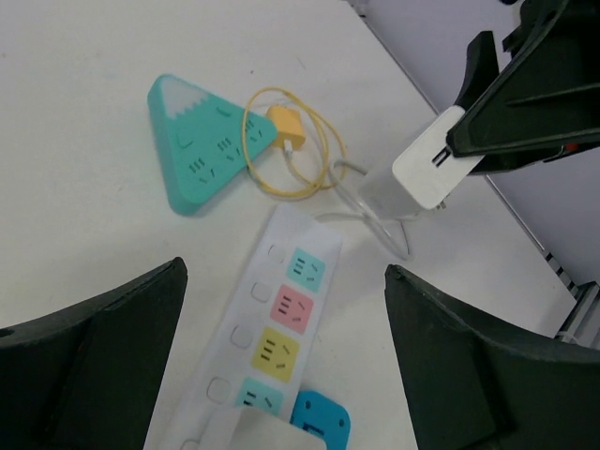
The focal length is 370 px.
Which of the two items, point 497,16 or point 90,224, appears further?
point 497,16

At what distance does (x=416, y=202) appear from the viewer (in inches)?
7.22

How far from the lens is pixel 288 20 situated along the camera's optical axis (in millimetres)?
595

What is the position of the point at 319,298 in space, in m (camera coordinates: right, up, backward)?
(0.019, -0.065, -0.335)

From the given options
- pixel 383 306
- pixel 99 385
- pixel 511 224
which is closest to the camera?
pixel 99 385

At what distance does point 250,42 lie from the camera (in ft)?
1.704

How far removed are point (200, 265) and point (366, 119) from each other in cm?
36.1

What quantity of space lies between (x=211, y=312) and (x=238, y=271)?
4.8 cm

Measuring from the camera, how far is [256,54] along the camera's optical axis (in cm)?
51.2

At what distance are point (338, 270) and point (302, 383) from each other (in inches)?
4.96

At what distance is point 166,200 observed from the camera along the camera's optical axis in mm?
346

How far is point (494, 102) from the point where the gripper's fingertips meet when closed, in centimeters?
13.8

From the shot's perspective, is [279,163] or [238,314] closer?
[238,314]

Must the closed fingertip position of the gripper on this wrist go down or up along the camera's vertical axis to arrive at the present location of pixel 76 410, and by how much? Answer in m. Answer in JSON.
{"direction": "down", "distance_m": 0.022}

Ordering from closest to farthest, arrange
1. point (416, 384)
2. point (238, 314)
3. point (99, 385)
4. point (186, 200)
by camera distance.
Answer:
1. point (99, 385)
2. point (416, 384)
3. point (238, 314)
4. point (186, 200)

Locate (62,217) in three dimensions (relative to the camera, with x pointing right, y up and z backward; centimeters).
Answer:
(-19.3, 0.8, -29.6)

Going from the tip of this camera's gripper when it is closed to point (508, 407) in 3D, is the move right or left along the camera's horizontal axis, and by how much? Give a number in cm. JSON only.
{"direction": "right", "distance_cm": 4.2}

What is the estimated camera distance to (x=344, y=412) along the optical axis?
1.012 ft

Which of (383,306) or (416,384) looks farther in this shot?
(383,306)

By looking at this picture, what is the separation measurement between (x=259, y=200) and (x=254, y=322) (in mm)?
145

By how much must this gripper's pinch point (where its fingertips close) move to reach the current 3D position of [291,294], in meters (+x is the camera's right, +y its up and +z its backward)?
(-0.001, -0.042, -0.175)

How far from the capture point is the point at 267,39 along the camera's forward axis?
542 millimetres

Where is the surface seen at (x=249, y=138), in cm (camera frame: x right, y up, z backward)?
(-5.2, 9.4, -38.8)

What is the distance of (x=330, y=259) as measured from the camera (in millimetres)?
363

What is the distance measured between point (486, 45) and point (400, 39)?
575mm

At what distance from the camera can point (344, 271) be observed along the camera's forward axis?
1.319 feet

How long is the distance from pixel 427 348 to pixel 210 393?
20.3 centimetres
